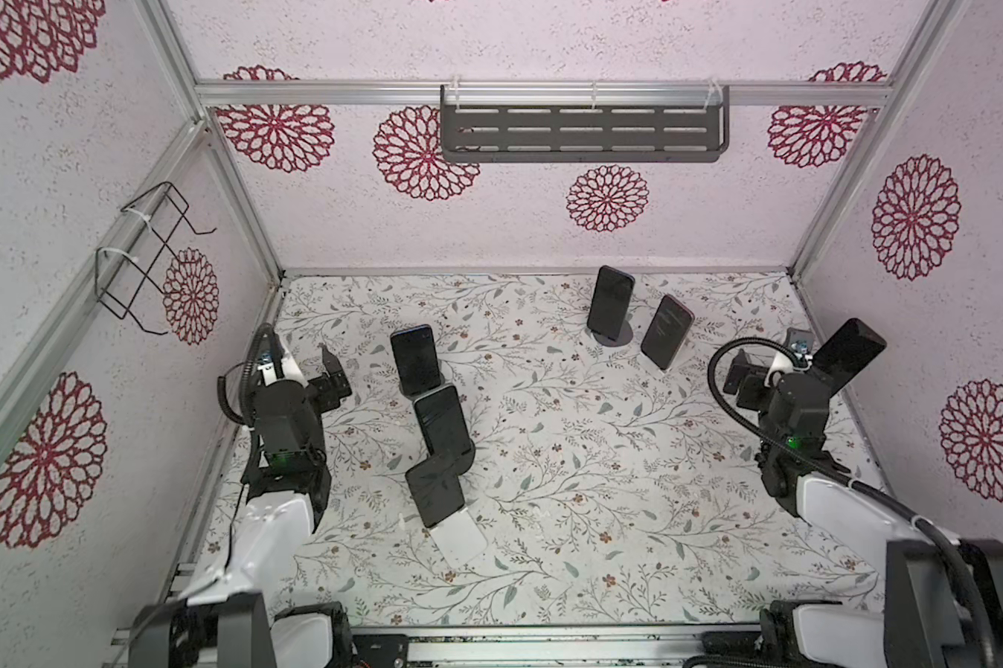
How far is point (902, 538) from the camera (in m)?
0.48
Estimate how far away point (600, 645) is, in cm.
78.5
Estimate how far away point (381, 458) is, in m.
0.95
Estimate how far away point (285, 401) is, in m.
0.65
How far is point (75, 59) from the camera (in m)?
0.71
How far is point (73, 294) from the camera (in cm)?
69.6
